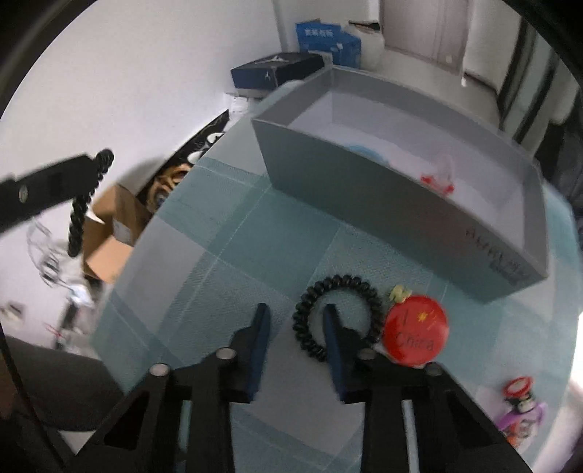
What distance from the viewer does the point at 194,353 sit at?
0.12 m

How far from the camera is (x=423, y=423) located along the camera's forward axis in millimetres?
49

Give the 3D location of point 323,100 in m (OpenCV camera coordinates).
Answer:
(0.021, -0.121, 0.149)

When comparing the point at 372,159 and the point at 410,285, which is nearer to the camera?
the point at 372,159

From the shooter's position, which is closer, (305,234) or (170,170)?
(305,234)

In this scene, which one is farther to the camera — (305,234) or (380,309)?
(305,234)

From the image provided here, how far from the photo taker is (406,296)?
11.8 centimetres

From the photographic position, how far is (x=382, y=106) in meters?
0.14

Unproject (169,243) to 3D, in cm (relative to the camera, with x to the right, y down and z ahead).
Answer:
(-9.9, -0.7, 15.4)

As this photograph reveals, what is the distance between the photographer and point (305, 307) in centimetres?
12.2

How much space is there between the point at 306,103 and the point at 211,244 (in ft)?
0.40

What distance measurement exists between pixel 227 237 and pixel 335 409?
0.427 ft

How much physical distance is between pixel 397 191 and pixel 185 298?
0.14 metres

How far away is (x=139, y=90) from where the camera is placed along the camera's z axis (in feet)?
1.54

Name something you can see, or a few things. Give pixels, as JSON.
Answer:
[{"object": "purple trinket", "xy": [521, 415]}]

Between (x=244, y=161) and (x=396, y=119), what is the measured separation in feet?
0.43

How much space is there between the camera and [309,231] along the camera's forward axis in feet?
0.48

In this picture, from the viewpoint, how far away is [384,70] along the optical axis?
1.06 m
